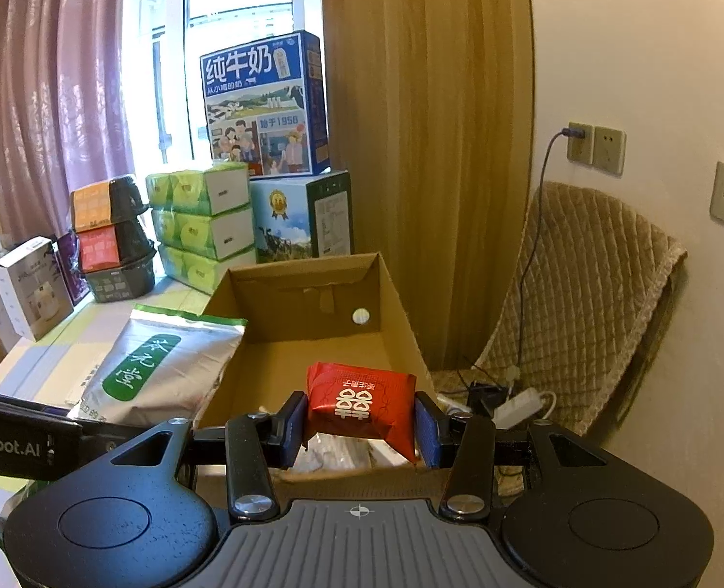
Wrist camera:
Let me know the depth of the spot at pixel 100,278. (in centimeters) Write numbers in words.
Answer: sixty-five centimetres
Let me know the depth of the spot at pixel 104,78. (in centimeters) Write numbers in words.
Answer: one hundred twelve centimetres
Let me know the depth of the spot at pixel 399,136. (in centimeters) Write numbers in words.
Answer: seventy-five centimetres
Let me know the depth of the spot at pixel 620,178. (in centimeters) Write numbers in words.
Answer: fifty-four centimetres
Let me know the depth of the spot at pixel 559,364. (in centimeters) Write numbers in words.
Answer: sixty-seven centimetres
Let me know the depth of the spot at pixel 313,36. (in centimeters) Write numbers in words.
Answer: fifty-six centimetres
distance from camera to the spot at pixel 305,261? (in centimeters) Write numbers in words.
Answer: forty-nine centimetres
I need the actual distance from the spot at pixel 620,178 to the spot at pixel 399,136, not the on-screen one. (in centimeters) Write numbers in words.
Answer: forty-seven centimetres
